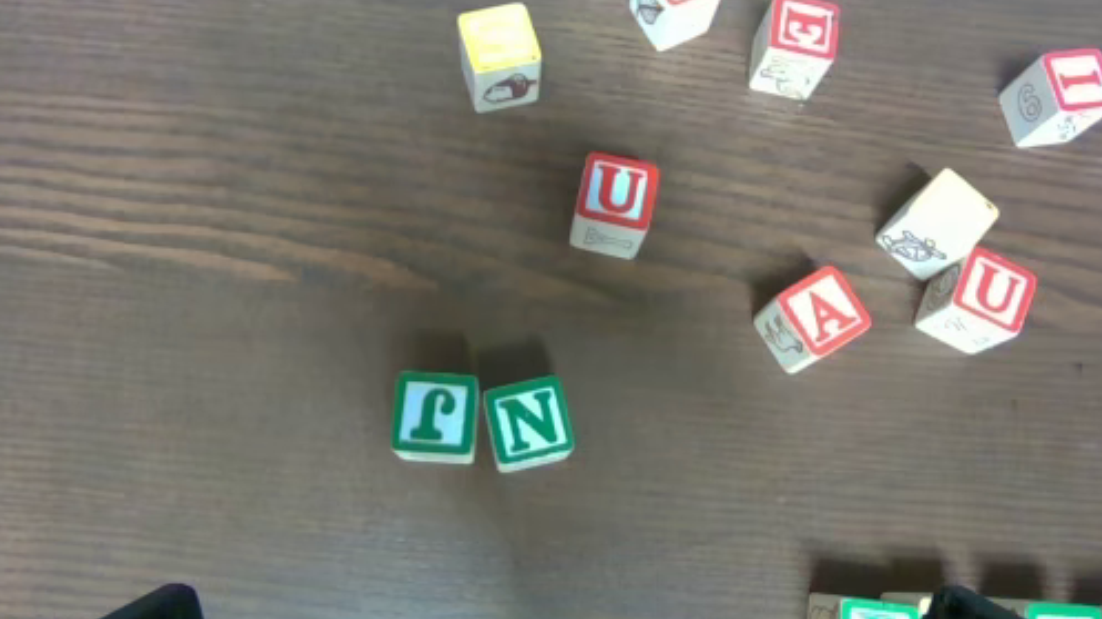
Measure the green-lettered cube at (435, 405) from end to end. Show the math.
Physical size ~ 3.3 cm
Opposite edges: (432, 462), (438, 373)
Size in pixels = sqrt((438 - 432)**2 + (462 - 373)**2) = 89 px
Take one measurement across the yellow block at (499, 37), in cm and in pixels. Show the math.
Physical size ~ 2.9 cm
Opposite edges: (465, 44), (532, 31)
Size in pixels = sqrt((532 - 465)**2 + (44 - 31)**2) = 68 px
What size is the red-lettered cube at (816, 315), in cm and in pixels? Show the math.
Physical size ~ 3.8 cm
Opposite edges: (770, 346), (852, 293)
Size in pixels = sqrt((852 - 770)**2 + (346 - 293)**2) = 98 px
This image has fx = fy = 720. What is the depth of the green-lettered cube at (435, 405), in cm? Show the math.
Depth = focal length * physical size / size in pixels = 720 * 3.3 / 89 = 26.7 cm
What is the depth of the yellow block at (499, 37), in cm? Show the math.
Depth = focal length * physical size / size in pixels = 720 * 2.9 / 68 = 30.7 cm
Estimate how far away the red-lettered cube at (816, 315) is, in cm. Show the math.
Depth = focal length * physical size / size in pixels = 720 * 3.8 / 98 = 27.9 cm
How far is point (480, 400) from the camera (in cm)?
30.0
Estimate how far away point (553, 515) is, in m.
0.291
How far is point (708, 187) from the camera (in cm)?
32.9
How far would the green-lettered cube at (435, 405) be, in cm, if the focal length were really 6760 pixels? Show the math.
Depth = focal length * physical size / size in pixels = 6760 * 3.3 / 89 = 250.7 cm
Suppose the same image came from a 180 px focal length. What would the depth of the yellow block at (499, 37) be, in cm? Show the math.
Depth = focal length * physical size / size in pixels = 180 * 2.9 / 68 = 7.7 cm
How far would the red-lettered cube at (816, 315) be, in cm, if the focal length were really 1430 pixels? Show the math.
Depth = focal length * physical size / size in pixels = 1430 * 3.8 / 98 = 55.4 cm
